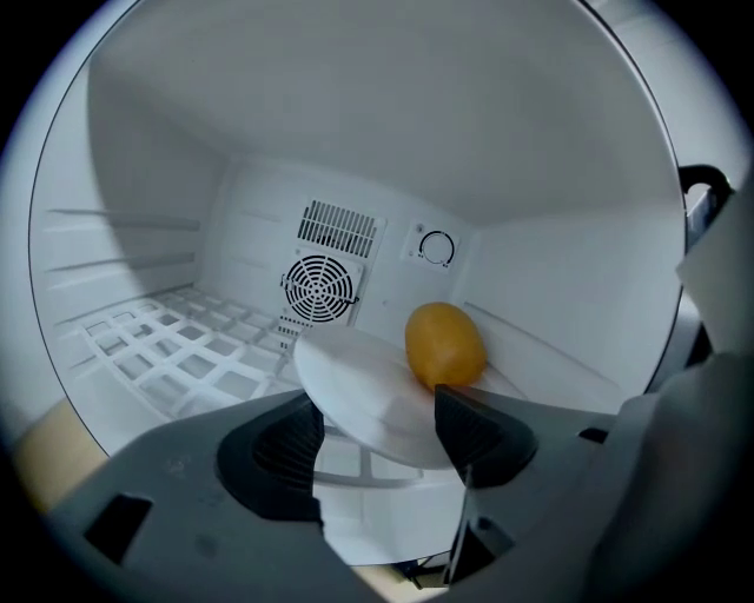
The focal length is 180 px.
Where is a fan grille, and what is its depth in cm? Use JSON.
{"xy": [318, 283], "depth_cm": 18.8}
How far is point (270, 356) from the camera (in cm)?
12.8
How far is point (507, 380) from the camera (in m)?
0.112
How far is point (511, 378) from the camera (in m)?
0.109
